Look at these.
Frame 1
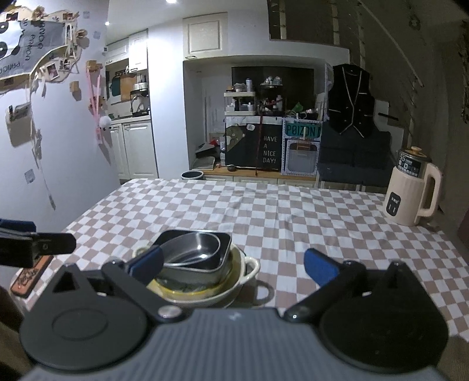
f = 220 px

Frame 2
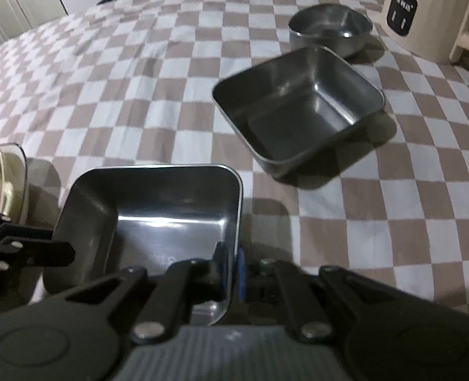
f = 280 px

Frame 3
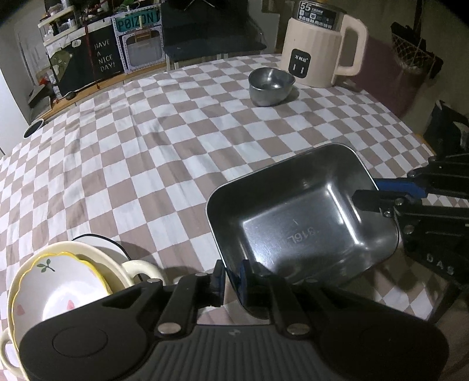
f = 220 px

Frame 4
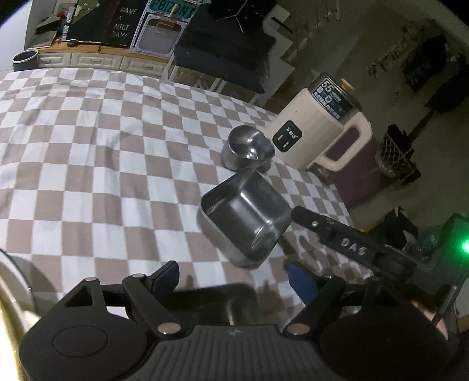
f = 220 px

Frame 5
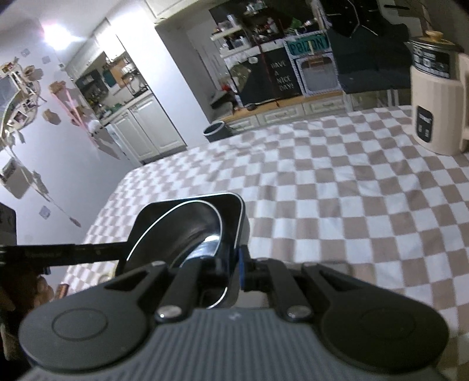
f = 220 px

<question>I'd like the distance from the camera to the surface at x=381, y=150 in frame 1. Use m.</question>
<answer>1.87</answer>
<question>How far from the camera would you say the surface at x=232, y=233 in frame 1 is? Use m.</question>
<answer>0.54</answer>
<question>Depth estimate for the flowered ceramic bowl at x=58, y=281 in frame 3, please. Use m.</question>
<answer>0.17</answer>
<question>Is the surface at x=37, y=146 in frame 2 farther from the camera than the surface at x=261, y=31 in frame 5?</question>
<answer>No</answer>
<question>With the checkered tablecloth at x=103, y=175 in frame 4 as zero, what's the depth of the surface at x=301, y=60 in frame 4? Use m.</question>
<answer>1.66</answer>
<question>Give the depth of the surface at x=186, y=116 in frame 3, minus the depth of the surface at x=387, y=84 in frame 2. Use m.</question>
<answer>0.06</answer>
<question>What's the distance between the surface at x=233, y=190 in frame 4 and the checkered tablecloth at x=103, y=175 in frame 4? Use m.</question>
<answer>0.19</answer>
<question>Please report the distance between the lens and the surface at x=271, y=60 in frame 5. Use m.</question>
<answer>1.72</answer>
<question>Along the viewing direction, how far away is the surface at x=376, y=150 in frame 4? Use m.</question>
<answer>1.53</answer>
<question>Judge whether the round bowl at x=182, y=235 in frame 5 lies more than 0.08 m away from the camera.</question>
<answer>Yes</answer>
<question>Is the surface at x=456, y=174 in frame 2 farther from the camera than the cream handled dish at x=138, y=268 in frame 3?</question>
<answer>Yes</answer>
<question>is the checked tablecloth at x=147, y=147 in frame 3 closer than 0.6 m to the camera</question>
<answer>Yes</answer>
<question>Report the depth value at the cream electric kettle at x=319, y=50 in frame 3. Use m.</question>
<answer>0.35</answer>
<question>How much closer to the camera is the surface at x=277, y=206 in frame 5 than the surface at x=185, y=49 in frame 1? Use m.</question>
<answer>1.43</answer>
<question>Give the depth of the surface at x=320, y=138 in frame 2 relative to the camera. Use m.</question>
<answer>0.27</answer>
